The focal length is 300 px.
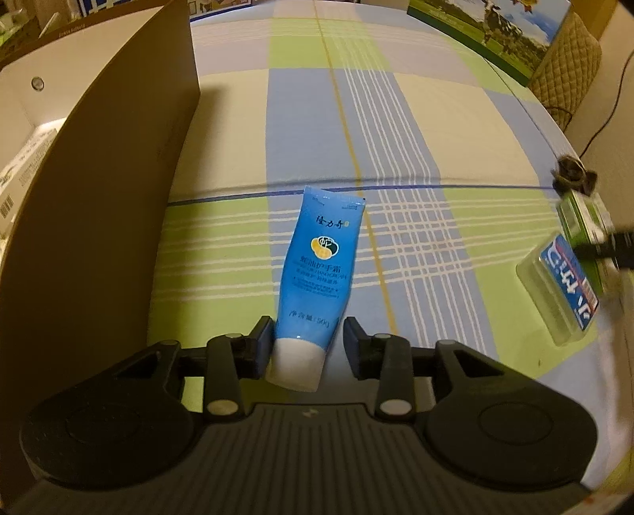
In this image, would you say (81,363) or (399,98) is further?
(399,98)

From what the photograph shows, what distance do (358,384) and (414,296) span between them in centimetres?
6.6

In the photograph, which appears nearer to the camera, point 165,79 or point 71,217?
point 71,217

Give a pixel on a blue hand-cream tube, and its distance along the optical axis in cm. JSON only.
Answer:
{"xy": [317, 261], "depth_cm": 16.9}

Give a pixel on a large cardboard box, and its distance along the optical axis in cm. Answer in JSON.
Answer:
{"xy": [99, 178], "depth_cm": 10.2}

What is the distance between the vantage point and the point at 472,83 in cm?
31.2

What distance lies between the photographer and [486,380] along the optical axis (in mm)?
64

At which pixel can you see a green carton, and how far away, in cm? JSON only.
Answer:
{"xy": [495, 35], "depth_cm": 32.0}

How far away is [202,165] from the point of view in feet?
0.694

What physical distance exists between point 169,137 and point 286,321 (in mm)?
152

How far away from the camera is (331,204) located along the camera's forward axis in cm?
19.1

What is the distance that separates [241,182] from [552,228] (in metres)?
0.293

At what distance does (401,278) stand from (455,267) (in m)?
0.045

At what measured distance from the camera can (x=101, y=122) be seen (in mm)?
95

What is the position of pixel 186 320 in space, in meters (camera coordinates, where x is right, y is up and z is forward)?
(-0.073, -0.042, 0.163)

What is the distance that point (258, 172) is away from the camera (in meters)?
0.212

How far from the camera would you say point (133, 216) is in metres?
0.141

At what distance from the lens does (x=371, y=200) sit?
0.210m

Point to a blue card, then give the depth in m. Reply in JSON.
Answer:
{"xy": [562, 285], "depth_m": 0.158}

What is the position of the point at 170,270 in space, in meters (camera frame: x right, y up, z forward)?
(-0.090, -0.012, 0.175)

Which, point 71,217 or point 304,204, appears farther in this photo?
point 304,204
